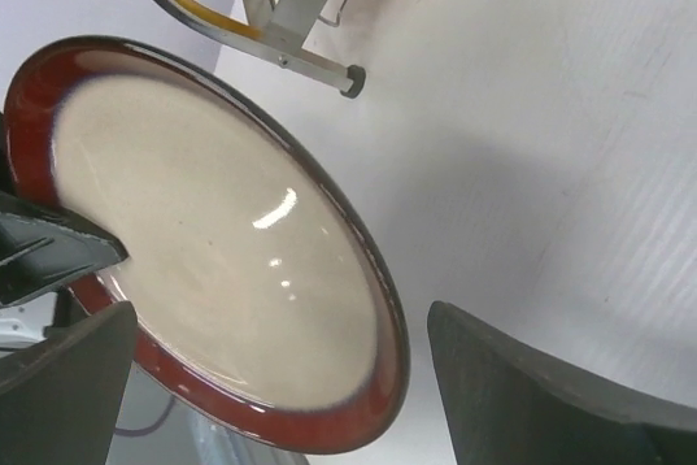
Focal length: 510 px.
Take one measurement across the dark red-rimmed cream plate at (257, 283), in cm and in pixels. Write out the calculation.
Physical span ≈ 17.9 cm
Edges: (31, 57), (385, 428)
Apparent span = √((385 - 31)² + (428 - 57)²) = 513 px
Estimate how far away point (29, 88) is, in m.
0.18
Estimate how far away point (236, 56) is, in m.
0.63
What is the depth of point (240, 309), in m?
0.22
